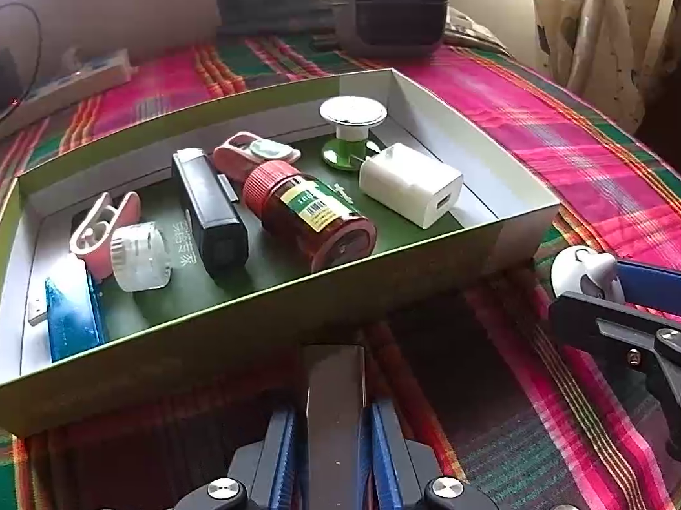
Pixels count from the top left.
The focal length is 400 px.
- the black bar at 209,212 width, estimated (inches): 0.7
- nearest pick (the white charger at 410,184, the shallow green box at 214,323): shallow green box
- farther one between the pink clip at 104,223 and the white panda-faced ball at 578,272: pink clip
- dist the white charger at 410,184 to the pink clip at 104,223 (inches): 5.7
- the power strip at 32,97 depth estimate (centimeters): 29.3
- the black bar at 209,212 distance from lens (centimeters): 14.8
